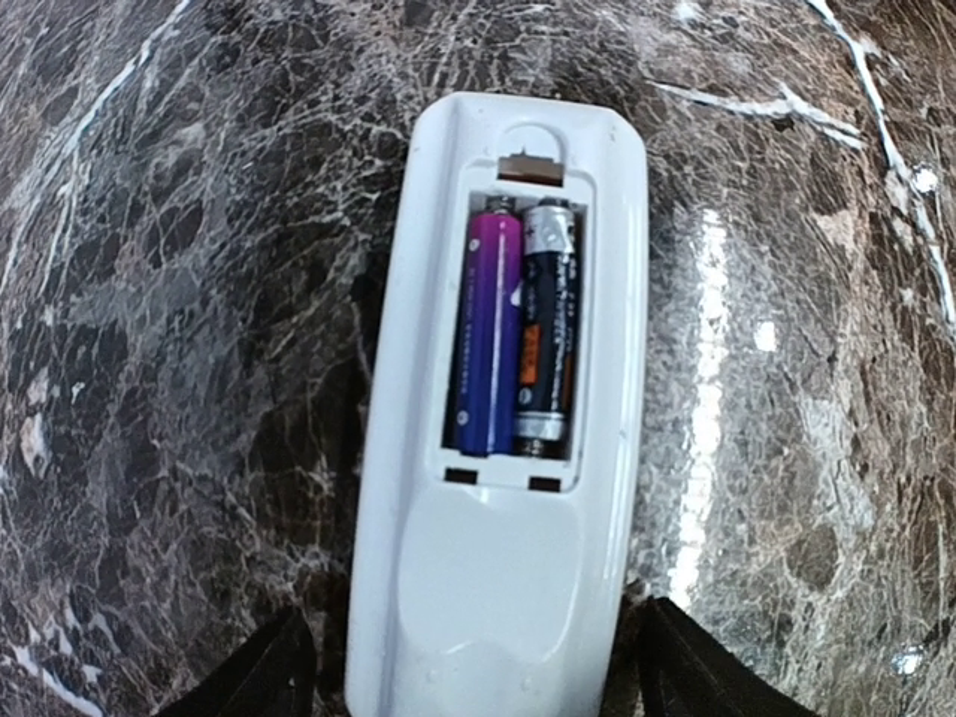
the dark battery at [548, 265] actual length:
4.6cm.
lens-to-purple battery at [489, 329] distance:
8.6cm.
